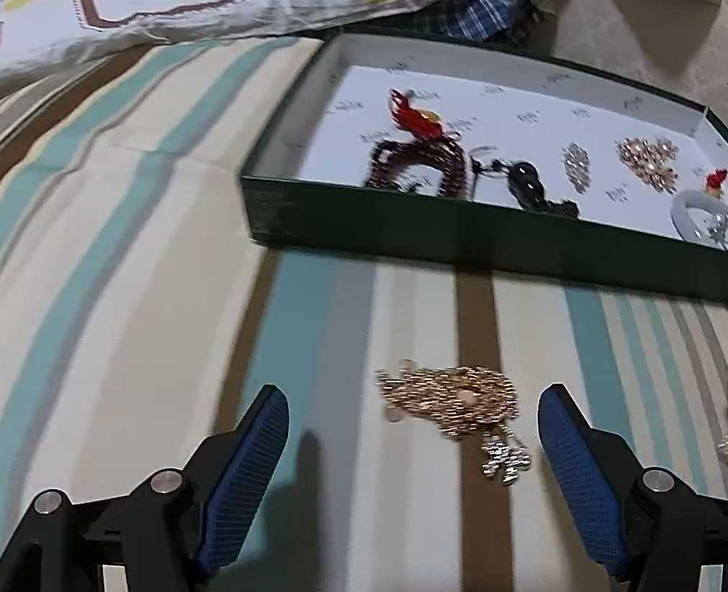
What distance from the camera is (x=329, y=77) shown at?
0.955 feet

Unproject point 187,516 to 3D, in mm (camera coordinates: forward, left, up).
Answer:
(67, 32, -39)

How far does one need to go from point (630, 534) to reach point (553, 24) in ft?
3.528

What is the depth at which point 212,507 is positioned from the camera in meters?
0.069

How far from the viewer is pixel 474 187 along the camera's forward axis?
0.222 m

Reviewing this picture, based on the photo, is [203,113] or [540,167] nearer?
[540,167]

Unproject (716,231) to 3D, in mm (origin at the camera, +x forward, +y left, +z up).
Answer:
(205, -214, 38)

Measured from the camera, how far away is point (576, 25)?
2.515ft

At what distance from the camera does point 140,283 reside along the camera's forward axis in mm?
173

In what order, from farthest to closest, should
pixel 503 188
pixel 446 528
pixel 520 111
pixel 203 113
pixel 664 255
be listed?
1. pixel 520 111
2. pixel 203 113
3. pixel 503 188
4. pixel 664 255
5. pixel 446 528

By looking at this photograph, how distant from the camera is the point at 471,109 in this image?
28.0cm

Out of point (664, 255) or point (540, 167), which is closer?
point (664, 255)

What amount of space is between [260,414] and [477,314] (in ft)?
0.338

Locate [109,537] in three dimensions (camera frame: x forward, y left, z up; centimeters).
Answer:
(6.0, 4.6, -4.2)

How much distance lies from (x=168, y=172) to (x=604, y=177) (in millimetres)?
260

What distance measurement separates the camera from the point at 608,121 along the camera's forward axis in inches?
11.57

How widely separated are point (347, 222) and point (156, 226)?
3.76 inches

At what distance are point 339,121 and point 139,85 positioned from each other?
0.189 meters

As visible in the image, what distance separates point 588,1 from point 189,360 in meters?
1.015

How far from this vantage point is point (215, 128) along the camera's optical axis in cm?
25.2

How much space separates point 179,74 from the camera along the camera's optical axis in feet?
1.017

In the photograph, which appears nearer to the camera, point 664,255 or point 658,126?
point 664,255

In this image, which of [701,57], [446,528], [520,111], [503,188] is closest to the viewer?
[446,528]
